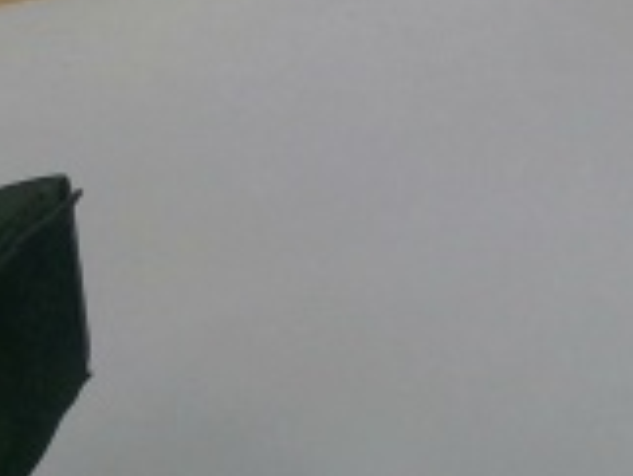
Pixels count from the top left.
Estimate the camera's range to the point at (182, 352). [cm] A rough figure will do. 23 cm.
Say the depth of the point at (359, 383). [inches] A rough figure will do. 8 in.
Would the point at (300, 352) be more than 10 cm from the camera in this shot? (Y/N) Y.
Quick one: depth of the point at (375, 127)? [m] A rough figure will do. 0.30 m.
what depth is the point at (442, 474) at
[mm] 195 mm.
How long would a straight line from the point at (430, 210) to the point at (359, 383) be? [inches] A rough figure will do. 3 in.
